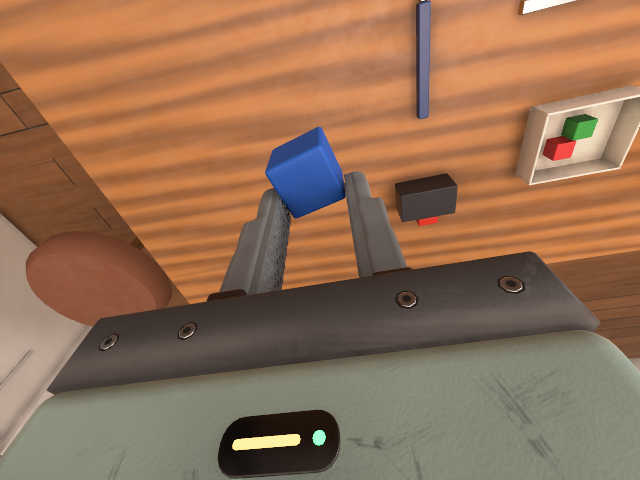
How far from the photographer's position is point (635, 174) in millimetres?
540

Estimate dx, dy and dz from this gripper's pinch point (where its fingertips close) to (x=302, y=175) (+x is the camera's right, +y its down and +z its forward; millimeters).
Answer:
(-6, -7, -20)

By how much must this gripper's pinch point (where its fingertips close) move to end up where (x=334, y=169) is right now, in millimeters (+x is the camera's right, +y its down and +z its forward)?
(9, -10, -19)

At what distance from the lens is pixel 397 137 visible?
49.4 centimetres

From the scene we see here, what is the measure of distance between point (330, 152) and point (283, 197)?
1.29 inches

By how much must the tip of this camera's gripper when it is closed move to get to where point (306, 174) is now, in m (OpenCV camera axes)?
(-0.004, -0.007, -0.021)

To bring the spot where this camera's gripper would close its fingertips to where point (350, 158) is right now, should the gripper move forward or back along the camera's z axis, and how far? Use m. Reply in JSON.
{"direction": "forward", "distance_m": 0.366}

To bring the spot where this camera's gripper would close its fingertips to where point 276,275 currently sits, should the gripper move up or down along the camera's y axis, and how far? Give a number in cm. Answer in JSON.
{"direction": "down", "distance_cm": 3.7}

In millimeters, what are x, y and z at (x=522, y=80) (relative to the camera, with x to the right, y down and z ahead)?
(318, -250, 440)

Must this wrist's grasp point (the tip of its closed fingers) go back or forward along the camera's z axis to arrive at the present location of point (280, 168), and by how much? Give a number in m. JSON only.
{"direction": "back", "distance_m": 0.023}

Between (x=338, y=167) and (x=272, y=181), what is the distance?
38 millimetres

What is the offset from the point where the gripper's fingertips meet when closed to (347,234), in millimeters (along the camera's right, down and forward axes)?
(63, 11, 475)

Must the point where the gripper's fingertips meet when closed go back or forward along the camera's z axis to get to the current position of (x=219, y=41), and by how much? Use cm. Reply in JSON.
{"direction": "forward", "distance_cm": 25.7}

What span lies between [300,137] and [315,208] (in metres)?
0.038

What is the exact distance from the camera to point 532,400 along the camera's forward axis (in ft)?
0.132

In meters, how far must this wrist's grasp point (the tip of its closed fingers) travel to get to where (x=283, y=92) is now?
0.370

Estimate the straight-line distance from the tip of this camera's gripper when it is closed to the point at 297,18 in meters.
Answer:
0.375

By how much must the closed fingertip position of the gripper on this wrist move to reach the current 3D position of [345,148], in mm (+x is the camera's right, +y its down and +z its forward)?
(48, -142, 355)

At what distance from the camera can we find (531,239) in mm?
637

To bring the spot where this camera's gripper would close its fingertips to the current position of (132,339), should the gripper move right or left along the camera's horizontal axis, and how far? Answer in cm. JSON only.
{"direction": "left", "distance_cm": 4.3}
